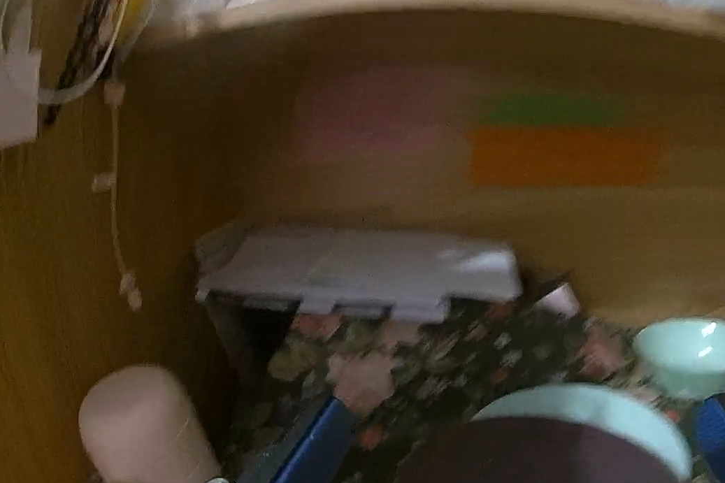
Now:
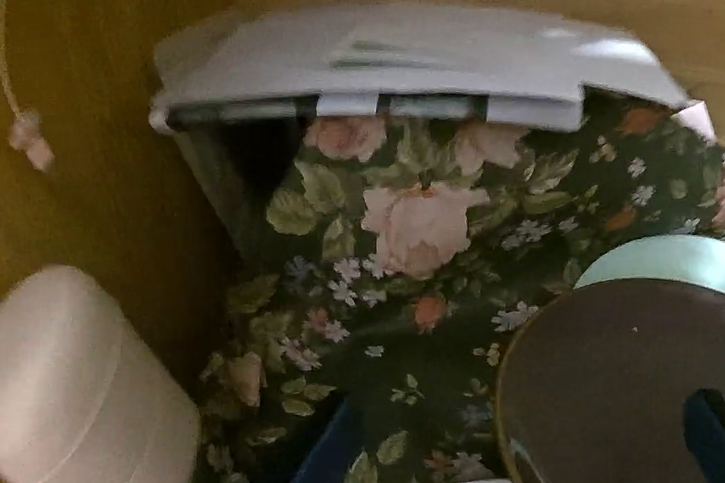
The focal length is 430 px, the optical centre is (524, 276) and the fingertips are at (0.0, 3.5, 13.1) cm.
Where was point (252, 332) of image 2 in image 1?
[255, 437]
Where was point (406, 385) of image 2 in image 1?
[353, 478]
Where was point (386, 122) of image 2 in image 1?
[340, 317]
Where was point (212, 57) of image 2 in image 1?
[233, 258]
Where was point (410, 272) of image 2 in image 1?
[356, 409]
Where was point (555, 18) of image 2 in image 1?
[452, 239]
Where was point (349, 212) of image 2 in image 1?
[318, 369]
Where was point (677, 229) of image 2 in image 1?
[548, 381]
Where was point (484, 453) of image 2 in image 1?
out of view
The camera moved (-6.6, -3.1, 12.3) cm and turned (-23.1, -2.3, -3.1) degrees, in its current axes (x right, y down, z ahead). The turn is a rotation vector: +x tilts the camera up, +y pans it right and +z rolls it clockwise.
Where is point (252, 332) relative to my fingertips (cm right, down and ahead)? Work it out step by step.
In image 1: (255, 437)
Lens distortion: too large to triangulate
Estimated depth ≈ 19.8 cm
Right of the camera ≈ -14.8 cm
Down from the camera ≈ 3.1 cm
From the fingertips = (right, down, depth) − fingertips = (-14.8, 3.1, 19.8) − (0.0, 3.5, 13.1) = (-14.8, -0.4, 6.7) cm
Would the fingertips close on that exact spot? no
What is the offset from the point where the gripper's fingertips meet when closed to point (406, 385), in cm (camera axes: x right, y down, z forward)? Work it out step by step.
In image 1: (353, 478)
Lens distortion: too large to triangulate
Estimated depth ≈ 20.8 cm
Right of the camera ≈ -6.0 cm
Down from the camera ≈ 5.6 cm
From the fingertips = (right, down, depth) − fingertips = (-6.0, 5.6, 20.8) − (0.0, 3.5, 13.1) = (-6.0, 2.1, 7.7) cm
Would the fingertips close on that exact spot? no
